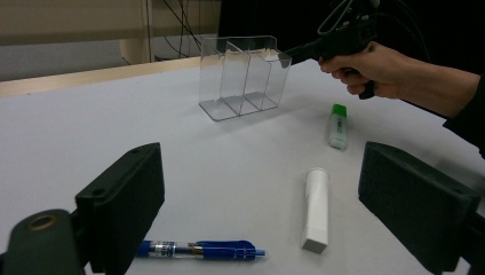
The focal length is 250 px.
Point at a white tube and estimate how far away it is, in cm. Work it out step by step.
Position in the image: (316, 209)
Edge pixels: (307, 210), (328, 211)
Size in the image = √((328 − 307)² + (211 − 210)²) = 21 px
Physical size ≈ 2.0 cm
Depth = focal length × physical size ÷ size in the image = 250 × 2.0 ÷ 21 = 23.8 cm
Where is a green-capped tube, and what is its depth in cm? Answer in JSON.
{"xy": [339, 125], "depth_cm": 38.1}
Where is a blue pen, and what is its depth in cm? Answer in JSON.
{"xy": [200, 251], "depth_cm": 19.9}
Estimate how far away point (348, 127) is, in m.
0.41
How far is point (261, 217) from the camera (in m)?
0.24
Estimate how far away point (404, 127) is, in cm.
43.6
